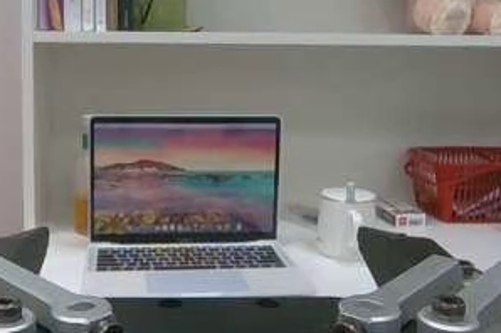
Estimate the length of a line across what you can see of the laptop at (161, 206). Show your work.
Actual span ≈ 29.6 cm
Edges: (89, 206), (276, 206)
Span in the image = 276 - 89 = 187 px
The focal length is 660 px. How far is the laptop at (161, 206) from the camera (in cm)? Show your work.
Depth = focal length * actual span / span in the image = 660 * 29.6 / 187 = 104.5 cm
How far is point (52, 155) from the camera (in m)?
1.321
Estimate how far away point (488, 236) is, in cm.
113.6
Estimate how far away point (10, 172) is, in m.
1.337
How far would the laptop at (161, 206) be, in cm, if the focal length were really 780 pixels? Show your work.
Depth = focal length * actual span / span in the image = 780 * 29.6 / 187 = 123.5 cm
